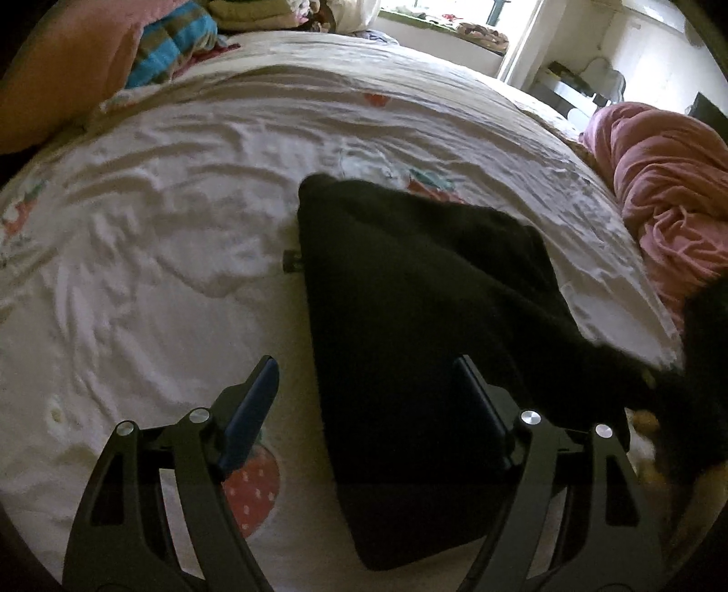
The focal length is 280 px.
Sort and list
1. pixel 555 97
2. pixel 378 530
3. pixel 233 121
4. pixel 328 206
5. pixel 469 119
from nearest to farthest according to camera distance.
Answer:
pixel 378 530 < pixel 328 206 < pixel 233 121 < pixel 469 119 < pixel 555 97

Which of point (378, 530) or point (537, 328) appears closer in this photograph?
point (378, 530)

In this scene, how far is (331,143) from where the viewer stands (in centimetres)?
30.4

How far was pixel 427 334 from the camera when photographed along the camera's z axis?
13.5cm

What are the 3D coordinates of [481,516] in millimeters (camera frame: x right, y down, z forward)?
(54, 103, 88)

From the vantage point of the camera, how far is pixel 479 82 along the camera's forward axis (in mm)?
891

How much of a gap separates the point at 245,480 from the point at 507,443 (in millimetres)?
129

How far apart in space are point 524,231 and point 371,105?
0.318 metres

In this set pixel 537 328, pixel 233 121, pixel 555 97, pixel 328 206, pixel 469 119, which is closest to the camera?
pixel 537 328

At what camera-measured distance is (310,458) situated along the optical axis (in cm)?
13.0

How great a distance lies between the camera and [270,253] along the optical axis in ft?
0.656

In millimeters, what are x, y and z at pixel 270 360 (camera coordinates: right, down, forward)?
(-38, 29, 107)

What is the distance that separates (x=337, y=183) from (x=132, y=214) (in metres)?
0.196

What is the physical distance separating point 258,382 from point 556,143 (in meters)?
0.950

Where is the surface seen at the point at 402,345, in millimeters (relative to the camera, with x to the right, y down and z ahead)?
(19, 26, 131)

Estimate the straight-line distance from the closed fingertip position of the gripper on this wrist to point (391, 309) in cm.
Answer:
3.0

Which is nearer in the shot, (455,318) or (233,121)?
(455,318)

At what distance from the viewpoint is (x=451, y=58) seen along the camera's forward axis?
6.034 ft

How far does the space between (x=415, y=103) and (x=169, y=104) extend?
0.417 metres

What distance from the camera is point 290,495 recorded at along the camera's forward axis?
0.377 ft

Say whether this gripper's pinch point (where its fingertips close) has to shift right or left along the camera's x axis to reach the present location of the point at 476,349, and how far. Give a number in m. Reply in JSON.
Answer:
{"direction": "right", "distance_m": 0.058}

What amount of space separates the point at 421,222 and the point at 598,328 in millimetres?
242

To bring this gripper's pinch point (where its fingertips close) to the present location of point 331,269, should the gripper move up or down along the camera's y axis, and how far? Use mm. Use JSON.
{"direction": "up", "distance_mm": 46}

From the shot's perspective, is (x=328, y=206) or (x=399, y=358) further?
(x=328, y=206)

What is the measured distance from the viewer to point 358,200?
0.193m

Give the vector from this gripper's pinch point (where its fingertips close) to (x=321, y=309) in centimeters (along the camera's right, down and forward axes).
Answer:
(-2.1, -2.5, 1.5)

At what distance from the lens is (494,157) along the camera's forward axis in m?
0.369
